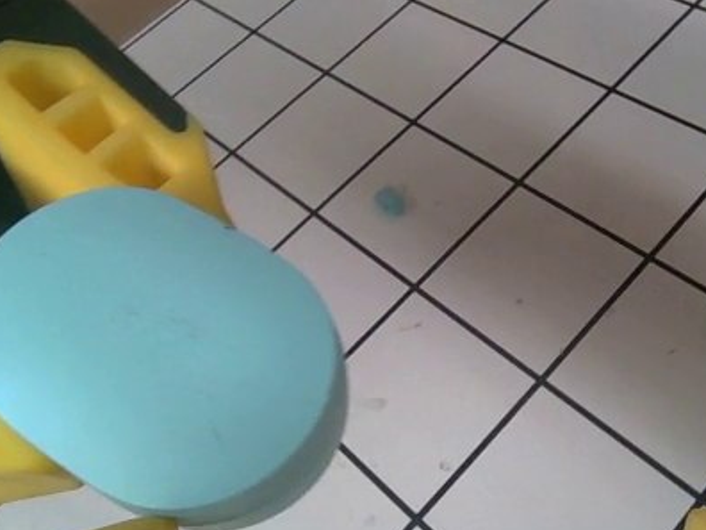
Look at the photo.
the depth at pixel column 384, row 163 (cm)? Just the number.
50.0
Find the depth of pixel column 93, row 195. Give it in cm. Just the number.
11.3
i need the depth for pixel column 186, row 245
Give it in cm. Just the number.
10.4
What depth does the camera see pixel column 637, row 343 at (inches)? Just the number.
14.7
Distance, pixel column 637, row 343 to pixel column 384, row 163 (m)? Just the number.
0.217
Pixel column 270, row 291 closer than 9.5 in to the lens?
Yep.
